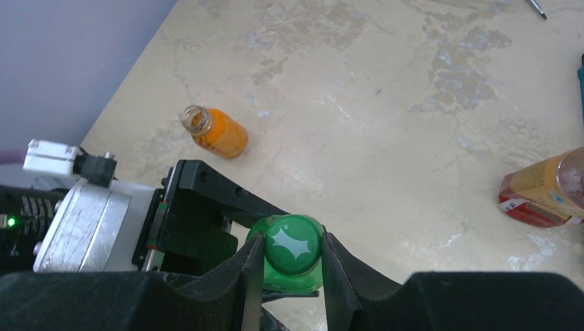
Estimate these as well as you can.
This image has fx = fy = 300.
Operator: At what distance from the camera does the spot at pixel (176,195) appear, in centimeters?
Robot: 19.5 cm
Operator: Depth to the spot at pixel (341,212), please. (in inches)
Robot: 17.4 in
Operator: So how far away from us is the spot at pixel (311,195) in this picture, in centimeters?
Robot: 45.9 cm
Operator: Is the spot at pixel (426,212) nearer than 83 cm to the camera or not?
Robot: Yes
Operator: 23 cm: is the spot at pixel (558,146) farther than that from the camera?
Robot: Yes
